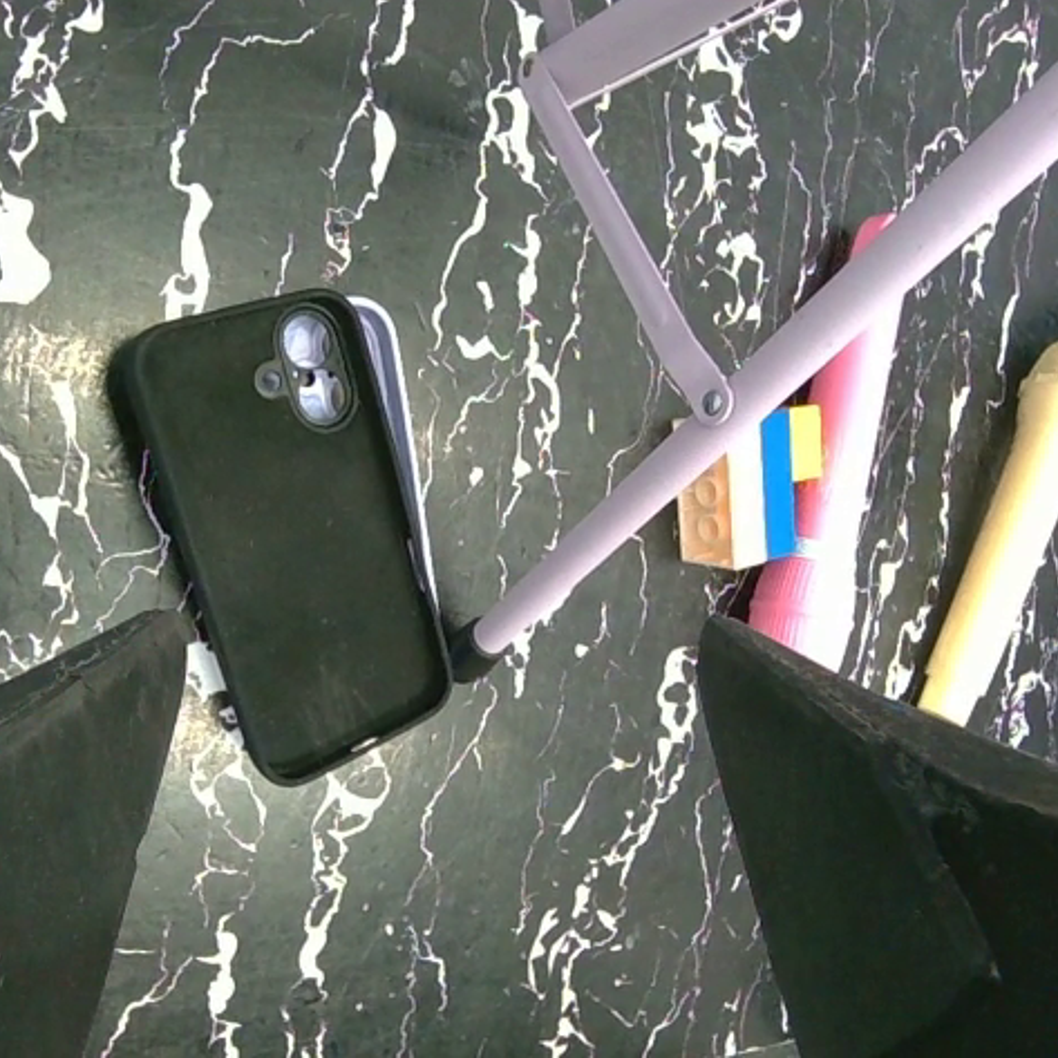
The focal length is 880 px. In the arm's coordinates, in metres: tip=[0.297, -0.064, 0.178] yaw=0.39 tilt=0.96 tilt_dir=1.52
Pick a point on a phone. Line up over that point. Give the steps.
Phone: at (256, 414)
Spot straight below the gripper: (200, 571)
Offset right in the image: about 0.016 m
Offset up in the image: about 0.049 m
Image right, in the arm's axes = (cos(yaw), sin(yaw)) = (cos(0.39), sin(0.39)) = (0.925, 0.380)
Image up, in the arm's axes = (-sin(yaw), cos(yaw)) = (-0.380, 0.925)
Move = offset right * image right + offset up * image up = 0.016 * (0.925, 0.380) + 0.049 * (-0.380, 0.925) = (-0.004, 0.051) m
New position = tip + move = (0.297, -0.064) + (-0.004, 0.051) = (0.293, -0.013) m
Length of the move = sqrt((-0.004)^2 + 0.051^2) = 0.051 m
Lined up to begin with (within 0.02 m)? 0.051 >= 0.02, so no
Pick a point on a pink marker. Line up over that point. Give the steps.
Pink marker: at (804, 609)
Spot straight below the gripper: (200, 571)
Offset right in the image: about 0.256 m
Offset up in the image: about -0.025 m
Image right, in the arm's axes = (cos(yaw), sin(yaw)) = (cos(0.39), sin(0.39)) = (0.925, 0.380)
Image up, in the arm's axes = (-sin(yaw), cos(yaw)) = (-0.380, 0.925)
Move = offset right * image right + offset up * image up = 0.256 * (0.925, 0.380) + (-0.025) * (-0.380, 0.925) = (0.246, 0.074) m
New position = tip + move = (0.297, -0.064) + (0.246, 0.074) = (0.543, 0.010) m
Length of the move = sqrt(0.246^2 + 0.074^2) = 0.257 m
Lined up to begin with (within 0.02 m)? 0.257 >= 0.02, so no
